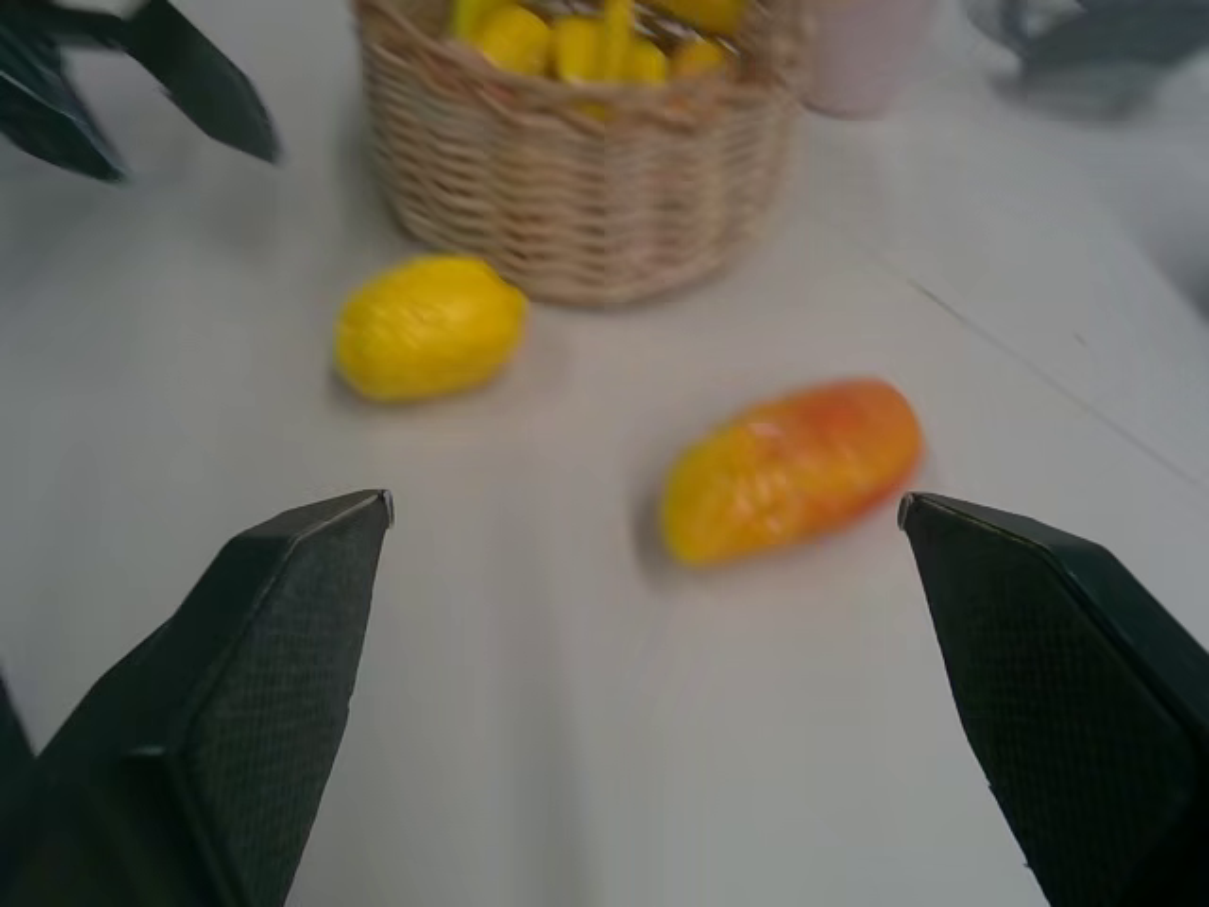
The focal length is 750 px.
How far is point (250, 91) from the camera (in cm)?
27.3
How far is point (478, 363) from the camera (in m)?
0.284
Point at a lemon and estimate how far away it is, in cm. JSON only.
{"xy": [429, 329], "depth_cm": 27.2}
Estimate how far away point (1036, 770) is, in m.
0.071
